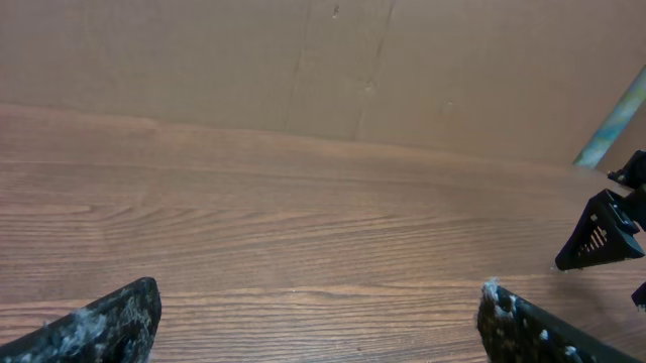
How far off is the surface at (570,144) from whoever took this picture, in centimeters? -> 86.7 centimeters
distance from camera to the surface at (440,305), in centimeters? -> 33.7 centimeters
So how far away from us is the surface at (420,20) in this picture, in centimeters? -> 59.5 centimeters
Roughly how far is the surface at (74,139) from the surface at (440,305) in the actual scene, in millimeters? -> 512 millimeters
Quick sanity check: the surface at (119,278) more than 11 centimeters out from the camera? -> Yes
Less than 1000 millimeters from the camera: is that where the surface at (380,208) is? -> Yes
